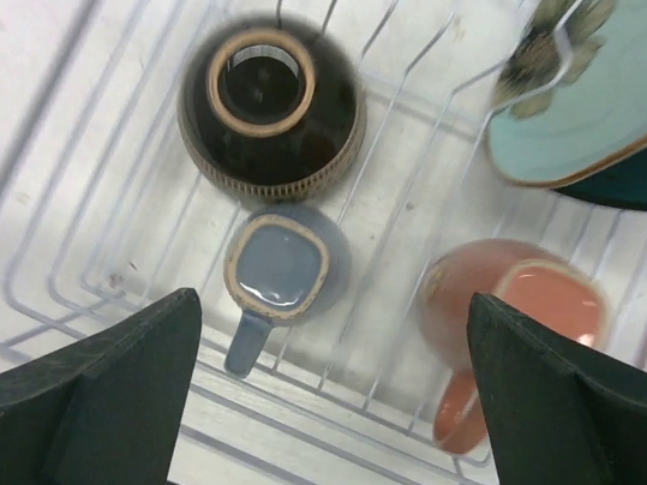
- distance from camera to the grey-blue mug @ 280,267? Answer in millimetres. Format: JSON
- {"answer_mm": 231}
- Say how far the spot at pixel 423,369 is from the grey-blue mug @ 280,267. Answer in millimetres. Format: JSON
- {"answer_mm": 156}
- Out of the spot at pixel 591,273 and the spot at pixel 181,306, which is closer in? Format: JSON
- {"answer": "spot at pixel 181,306"}
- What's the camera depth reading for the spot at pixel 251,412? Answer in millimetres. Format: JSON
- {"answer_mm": 344}
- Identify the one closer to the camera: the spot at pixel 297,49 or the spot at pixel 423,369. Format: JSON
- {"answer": "spot at pixel 297,49"}
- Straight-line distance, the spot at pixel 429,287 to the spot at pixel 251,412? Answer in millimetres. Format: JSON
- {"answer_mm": 149}
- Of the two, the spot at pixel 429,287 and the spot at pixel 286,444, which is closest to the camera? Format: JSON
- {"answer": "spot at pixel 429,287"}
